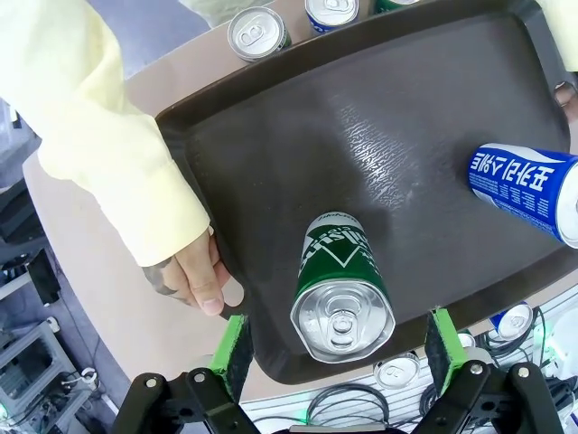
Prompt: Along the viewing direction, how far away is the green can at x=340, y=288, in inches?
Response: 6.1 in or so.

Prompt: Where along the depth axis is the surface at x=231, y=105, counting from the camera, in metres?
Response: Approximately 0.261 m.

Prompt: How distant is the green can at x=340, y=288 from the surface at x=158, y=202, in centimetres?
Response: It's about 14.2 cm.

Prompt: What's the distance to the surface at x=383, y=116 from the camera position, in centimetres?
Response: Roughly 25.3 cm from the viewpoint.

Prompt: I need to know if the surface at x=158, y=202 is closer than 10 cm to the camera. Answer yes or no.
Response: No.

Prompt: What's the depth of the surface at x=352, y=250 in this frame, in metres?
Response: Close to 0.187 m.

